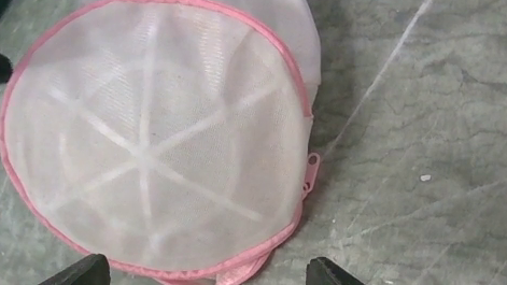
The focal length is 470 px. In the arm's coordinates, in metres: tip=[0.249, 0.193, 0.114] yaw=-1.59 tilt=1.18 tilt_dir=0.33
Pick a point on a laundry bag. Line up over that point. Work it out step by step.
Laundry bag: pixel (155, 118)
Spot straight below the gripper: (349, 275)
Gap right in the image ≈ -0.055 m
Gap up in the image ≈ 0.070 m
Image right, in the arm's axes = (cos(yaw), sin(yaw)) = (cos(-1.59), sin(-1.59)) = (-0.019, -1.000)
Image up, in the arm's axes = (-sin(yaw), cos(yaw)) = (1.000, -0.019)
Move = gap right · image right + gap up · image up = -0.055 · (-0.019, -1.000) + 0.070 · (1.000, -0.019) = (0.071, 0.054) m
Target = tip + move = (0.249, 0.193) + (0.071, 0.054) = (0.320, 0.247) m
Length of the move = √(0.071² + 0.054²) = 0.089 m
Already lined up (within 0.02 m)? 0.089 ≥ 0.02, so no
